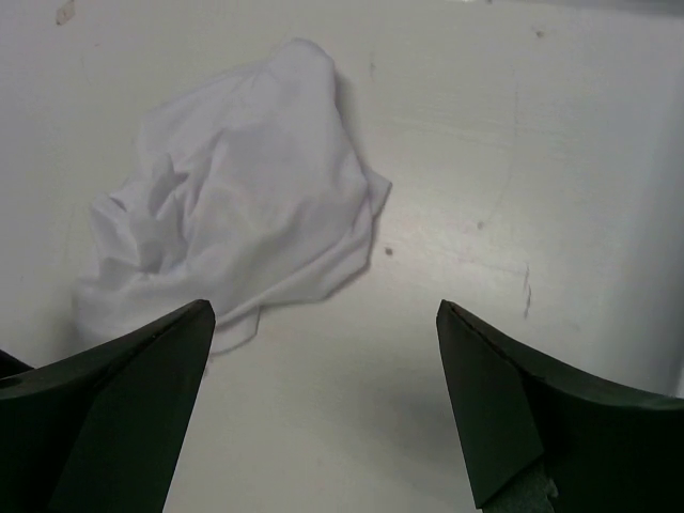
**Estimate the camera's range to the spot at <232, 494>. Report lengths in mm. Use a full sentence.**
The camera sees the spot at <232, 494> at a depth of 362 mm.

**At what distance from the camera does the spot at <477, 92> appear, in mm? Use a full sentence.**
From where the picture was taken, the spot at <477, 92> is about 332 mm away.

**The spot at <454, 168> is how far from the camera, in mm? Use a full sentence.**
Looking through the camera, the spot at <454, 168> is about 331 mm away.

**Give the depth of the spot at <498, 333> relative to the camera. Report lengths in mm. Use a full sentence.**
The camera sees the spot at <498, 333> at a depth of 111 mm.

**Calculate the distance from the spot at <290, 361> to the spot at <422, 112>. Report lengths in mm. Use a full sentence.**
As the crow flies, the spot at <290, 361> to the spot at <422, 112> is 235 mm.

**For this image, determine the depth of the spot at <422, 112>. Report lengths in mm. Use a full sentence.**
The z-distance from the camera to the spot at <422, 112> is 343 mm.

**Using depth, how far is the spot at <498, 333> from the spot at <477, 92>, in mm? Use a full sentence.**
In the real scene, the spot at <498, 333> and the spot at <477, 92> are separated by 278 mm, point to point.

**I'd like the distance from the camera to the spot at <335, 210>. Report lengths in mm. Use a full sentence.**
The camera depth at the spot at <335, 210> is 323 mm.

